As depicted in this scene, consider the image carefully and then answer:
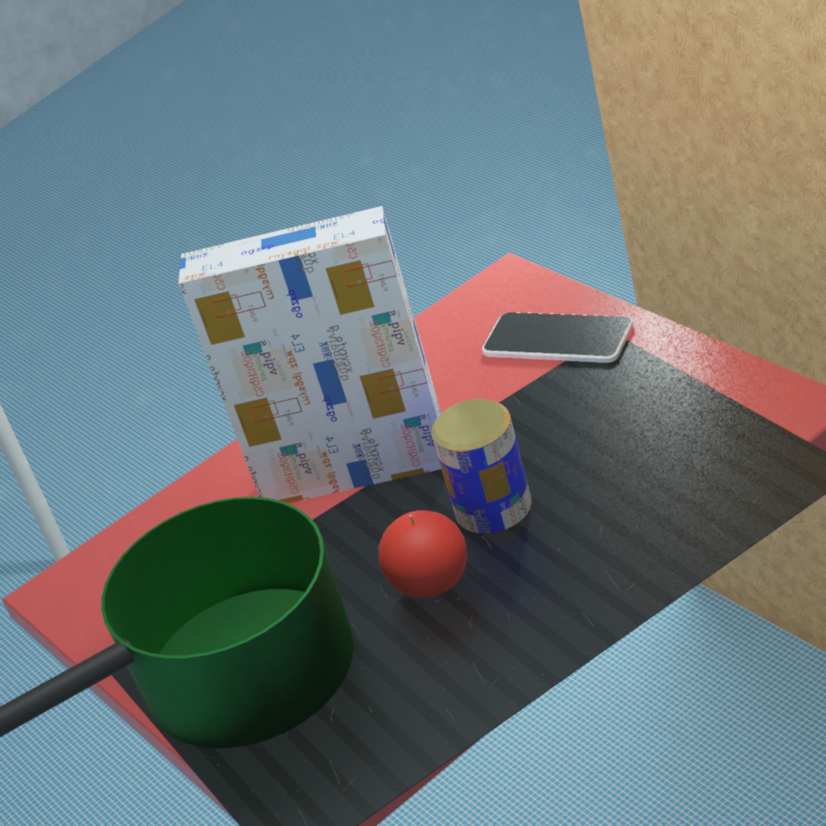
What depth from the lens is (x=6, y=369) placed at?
3.392m

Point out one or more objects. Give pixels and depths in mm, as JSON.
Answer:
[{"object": "pot", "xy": [211, 605], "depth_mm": 1650}, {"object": "can", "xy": [481, 466], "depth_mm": 1590}]

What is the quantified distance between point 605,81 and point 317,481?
61.8cm

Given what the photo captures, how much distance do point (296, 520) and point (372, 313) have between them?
208mm

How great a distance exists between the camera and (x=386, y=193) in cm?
358.6

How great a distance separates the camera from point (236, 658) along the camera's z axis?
144.0 cm

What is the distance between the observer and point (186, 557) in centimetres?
161.2

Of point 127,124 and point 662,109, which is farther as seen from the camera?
point 127,124

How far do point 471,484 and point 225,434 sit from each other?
58.92 inches

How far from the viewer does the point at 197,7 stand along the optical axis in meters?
4.600

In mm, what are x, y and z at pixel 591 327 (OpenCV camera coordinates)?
(189, -91, 1855)

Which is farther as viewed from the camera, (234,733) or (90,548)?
(90,548)

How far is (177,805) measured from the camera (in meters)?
2.390

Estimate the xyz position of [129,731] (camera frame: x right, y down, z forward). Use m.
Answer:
(-0.409, 0.459, 2.526)

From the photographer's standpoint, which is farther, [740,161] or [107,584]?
[740,161]

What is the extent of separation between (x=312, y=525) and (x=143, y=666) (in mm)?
190

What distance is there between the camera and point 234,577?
1.641 metres

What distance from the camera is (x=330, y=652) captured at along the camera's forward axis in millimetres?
1510
